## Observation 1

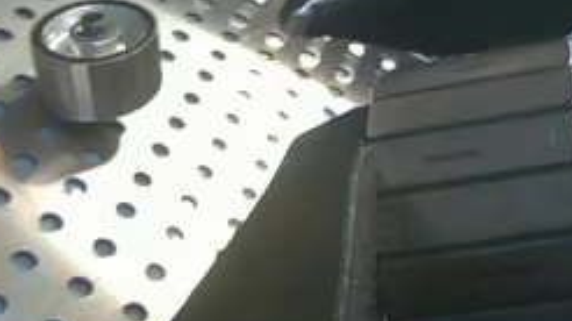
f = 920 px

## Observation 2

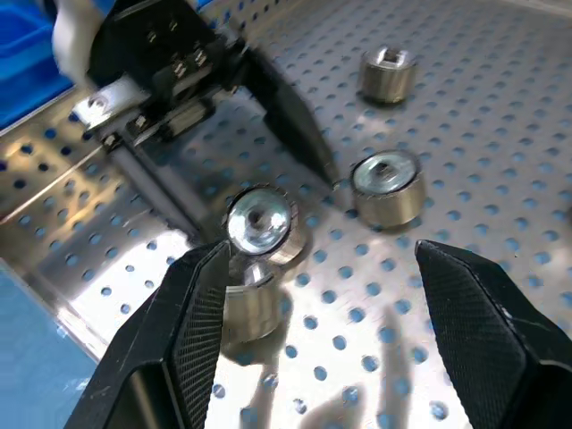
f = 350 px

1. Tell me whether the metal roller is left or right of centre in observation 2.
right
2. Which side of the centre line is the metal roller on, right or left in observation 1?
left
